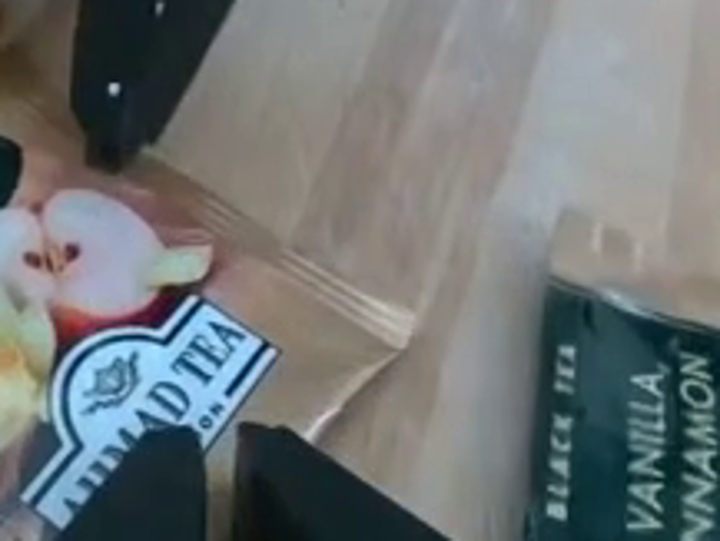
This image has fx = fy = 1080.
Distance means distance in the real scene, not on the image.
distance from the spot at [31, 356] to the spot at [21, 453] is roughly 10 mm
As far as I can tell, the spot at [618, 443] is 126 mm from the camera.
The camera depth at the spot at [137, 423] is 110 mm.
When the spot at [131, 54] and the spot at [300, 539] are compared by camera distance, the farther is the spot at [131, 54].
Seen from the camera, the spot at [31, 356] lies at a depth of 109 mm.
In this image, the depth of the spot at [141, 74] is roughly 115 mm.
The spot at [21, 453] appears at a camera distance of 105 mm.
The real-world distance between the spot at [131, 54] and the spot at [300, 539] is approximately 58 mm.
